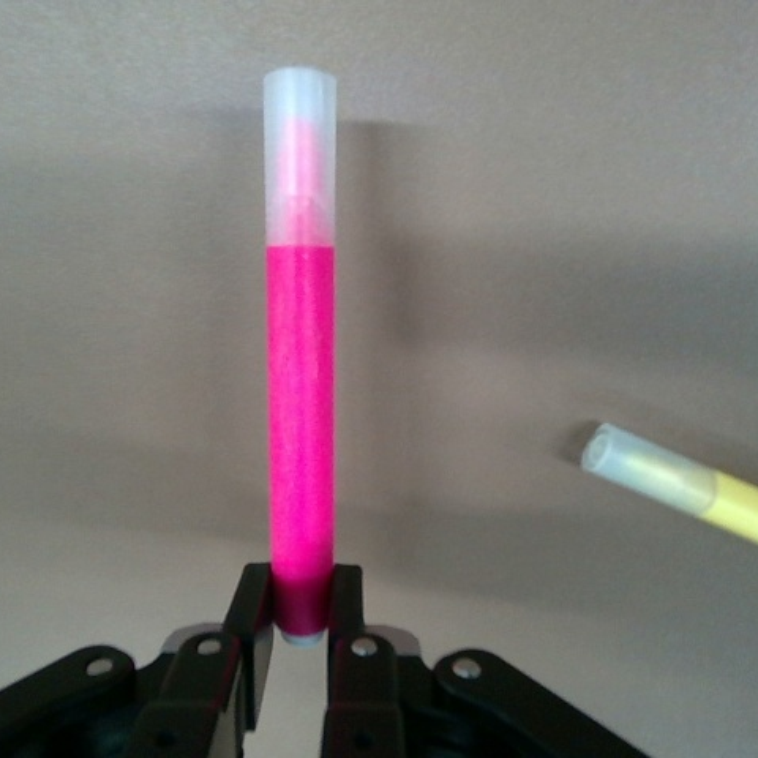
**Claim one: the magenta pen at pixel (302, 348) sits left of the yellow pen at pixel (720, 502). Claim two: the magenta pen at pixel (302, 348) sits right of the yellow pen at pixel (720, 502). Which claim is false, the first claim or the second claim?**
The second claim.

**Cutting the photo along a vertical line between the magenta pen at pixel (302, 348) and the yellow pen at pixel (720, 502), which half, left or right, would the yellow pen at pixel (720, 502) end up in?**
Right.

